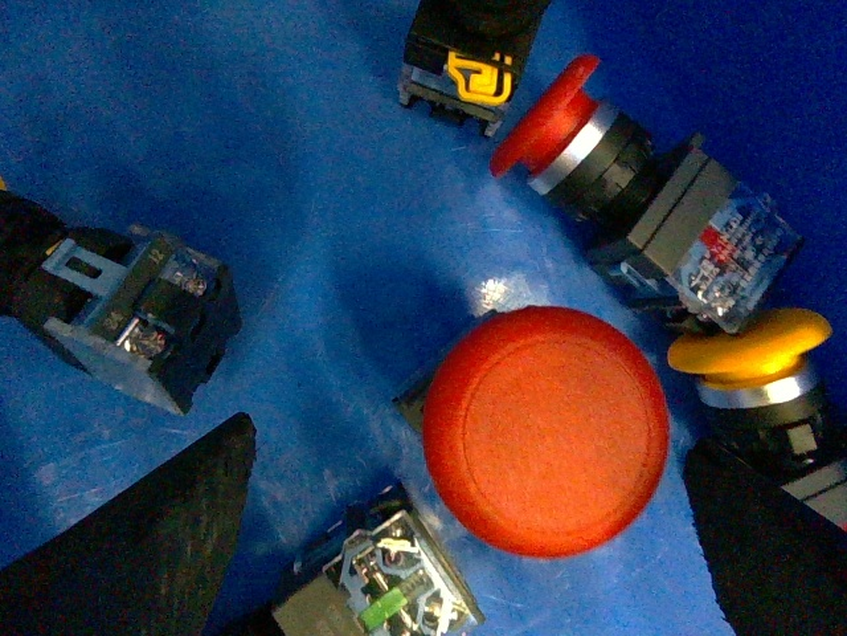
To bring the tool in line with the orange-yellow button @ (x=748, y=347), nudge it right.
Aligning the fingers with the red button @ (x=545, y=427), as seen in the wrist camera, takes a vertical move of 2 cm up.
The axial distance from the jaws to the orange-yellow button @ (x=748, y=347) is 3 cm.
